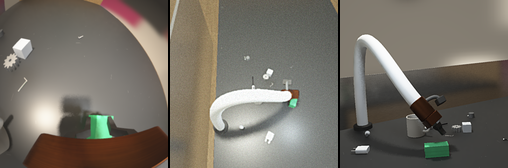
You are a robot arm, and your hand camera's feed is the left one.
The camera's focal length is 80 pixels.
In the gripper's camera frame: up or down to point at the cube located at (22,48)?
Up
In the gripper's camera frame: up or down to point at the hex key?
Up
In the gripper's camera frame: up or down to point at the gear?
Up
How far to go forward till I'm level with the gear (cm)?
2.8 cm
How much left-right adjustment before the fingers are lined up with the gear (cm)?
Left: 18.3 cm
